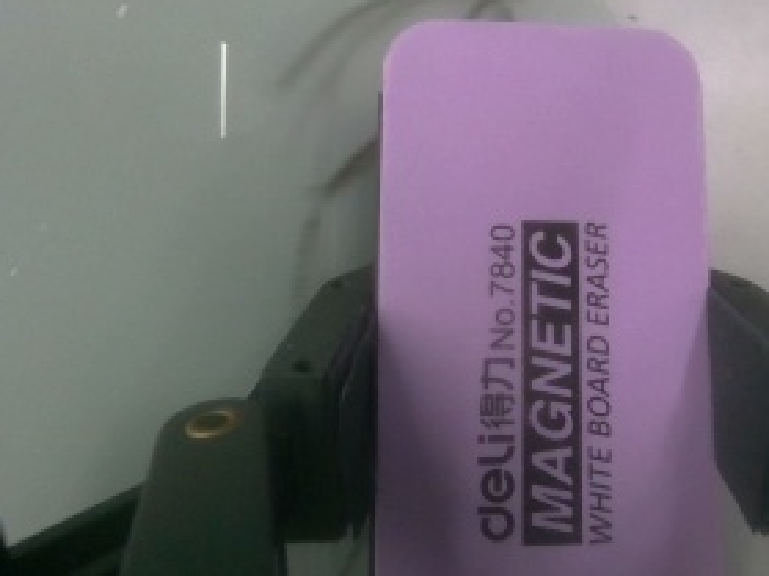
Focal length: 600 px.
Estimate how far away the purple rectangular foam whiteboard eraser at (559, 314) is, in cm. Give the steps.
Physical size ≈ 4.3 cm
Edge pixels: (378, 314), (704, 314)
Apparent size = 704 - 378 = 326 px
Distance = focal length · physical size / apparent size = 600 · 4.3 / 326 = 7.9 cm
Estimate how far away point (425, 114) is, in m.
0.080
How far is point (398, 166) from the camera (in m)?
0.079
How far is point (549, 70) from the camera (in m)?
0.082
